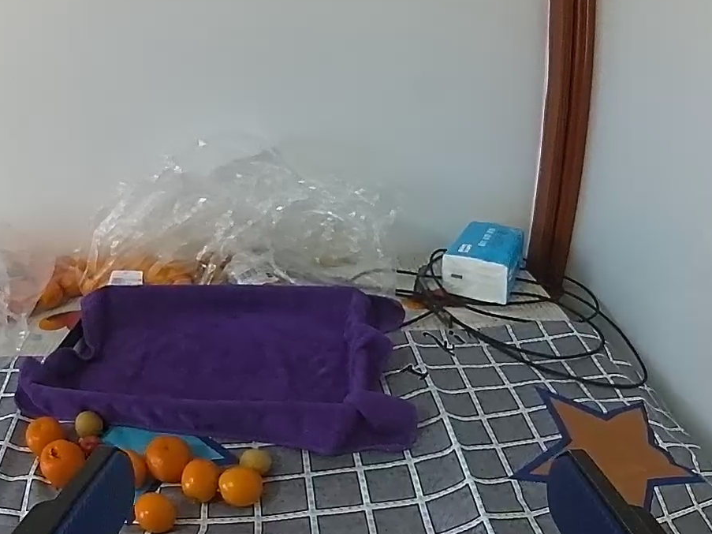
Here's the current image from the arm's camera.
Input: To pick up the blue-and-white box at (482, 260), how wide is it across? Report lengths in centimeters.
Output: 9.7 cm
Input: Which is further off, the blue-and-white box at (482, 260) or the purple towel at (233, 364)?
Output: The blue-and-white box
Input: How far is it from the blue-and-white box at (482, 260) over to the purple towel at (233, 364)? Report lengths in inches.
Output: 12.8 in
